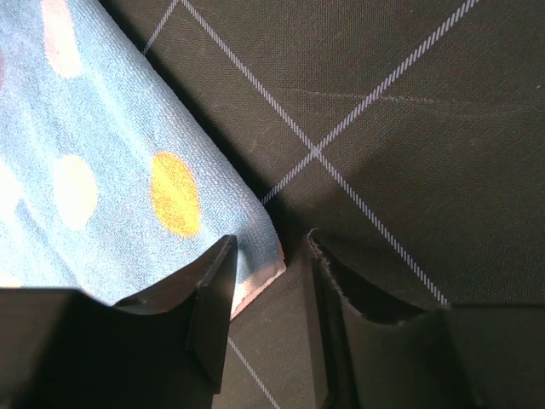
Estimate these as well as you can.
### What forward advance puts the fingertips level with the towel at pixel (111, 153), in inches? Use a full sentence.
The towel at pixel (111, 153) lies ahead of the gripper tips, along the gripper axis, by 2.6 in.

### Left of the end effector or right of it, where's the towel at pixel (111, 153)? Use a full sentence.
From the hand's current position, the towel at pixel (111, 153) is to the left.

